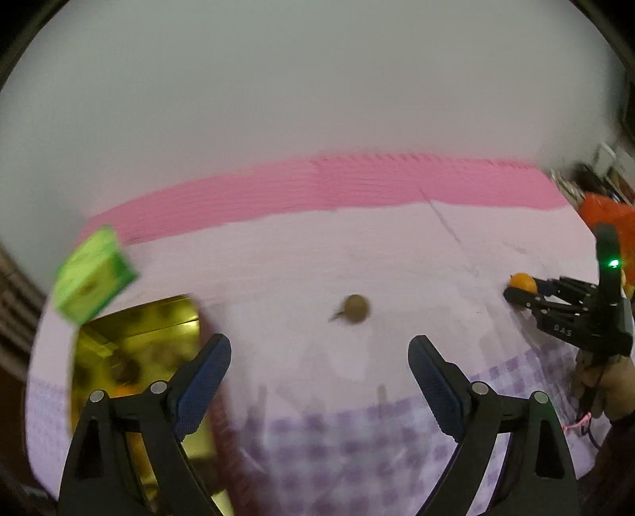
Find the depth of the surface at x=315, y=80.
A) 264.2 centimetres
B) 61.5 centimetres
C) 127.5 centimetres
D) 29.7 centimetres
Answer: D
Find the depth of the surface at x=273, y=375.
A) 20.1 centimetres
B) 12.3 centimetres
C) 32.8 centimetres
D) 53.6 centimetres
Answer: A
Find the depth of the surface at x=397, y=420.
A) 151.1 centimetres
B) 17.3 centimetres
C) 35.7 centimetres
D) 73.4 centimetres
Answer: B
Find the depth of the surface at x=266, y=91.
A) 30.1 centimetres
B) 45.9 centimetres
Answer: A
Find the depth of the surface at x=197, y=145.
A) 142.7 centimetres
B) 70.6 centimetres
C) 17.3 centimetres
D) 35.0 centimetres
Answer: D
Find the depth of the surface at x=415, y=353.
A) 4.4 centimetres
B) 9.5 centimetres
Answer: B
Find the distance between the surface at x=315, y=80 and the surface at x=197, y=145.
A) 41.5 centimetres
B) 76.0 centimetres
C) 139.3 centimetres
D) 22.6 centimetres
Answer: D
Q: distance between the surface at x=273, y=375 and the surface at x=397, y=420?
A) 6.3 centimetres
B) 11.7 centimetres
Answer: B
